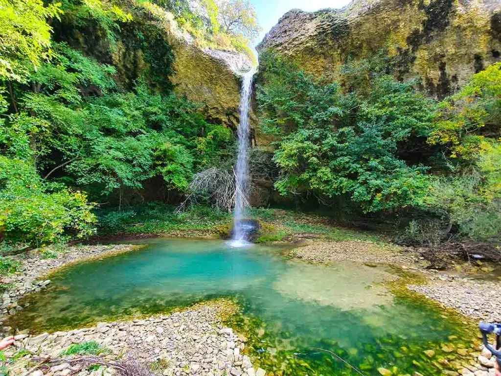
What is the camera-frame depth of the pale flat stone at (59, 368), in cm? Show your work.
Edges: (50, 370), (69, 365)
Real size across the line of sight ~ 20.6 cm
Size in the image = sqrt((69 - 50)**2 + (370 - 365)**2) = 20 px
Focal length ~ 210 px
Distance from the camera = focal length * real size / size in the image = 210 * 20.6 / 20 = 216.3 cm
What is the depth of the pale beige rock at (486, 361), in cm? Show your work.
Edges: (477, 360), (494, 364)
Real size across the line of sight ~ 20.0 cm
Size in the image = sqrt((494 - 477)**2 + (364 - 360)**2) = 17 px
Distance from the camera = focal length * real size / size in the image = 210 * 20.0 / 17 = 247.1 cm
